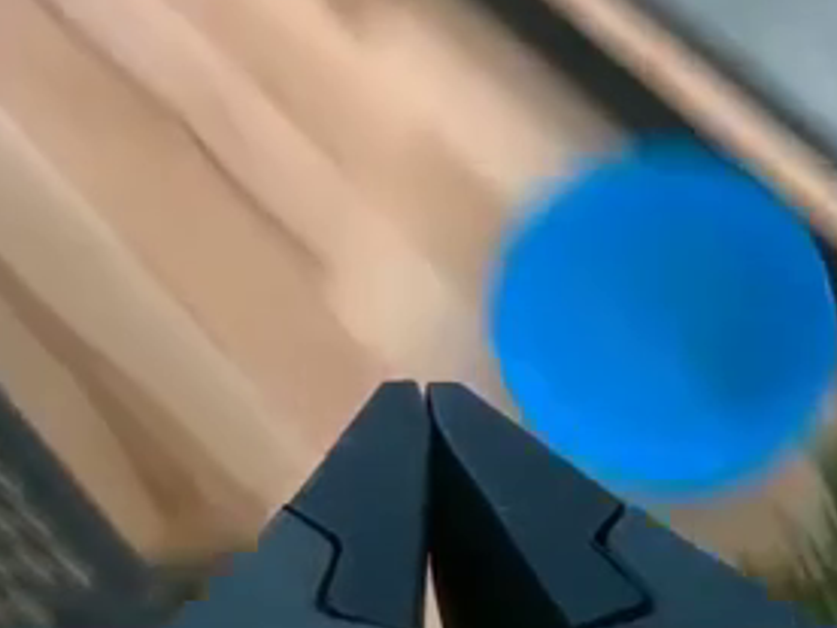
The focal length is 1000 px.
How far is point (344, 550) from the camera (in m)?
0.07
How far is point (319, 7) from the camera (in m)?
0.45
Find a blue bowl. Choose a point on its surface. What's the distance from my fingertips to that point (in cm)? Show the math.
Where the fingertips would meet: pixel (447, 439), depth ≈ 10.9 cm
Blue bowl: pixel (662, 301), depth ≈ 39.0 cm
Forward = object depth - fingertip depth = 39.0 - 10.9 = 28.1 cm
Right of the fingertips ≈ 11.2 cm
Down from the fingertips ≈ -0.6 cm
Total distance = sqrt(forward^2 + right^2 + down^2) = sqrt(28.1^2 + 11.2^2 + (-0.6)^2) = 30.3 cm
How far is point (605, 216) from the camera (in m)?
0.38
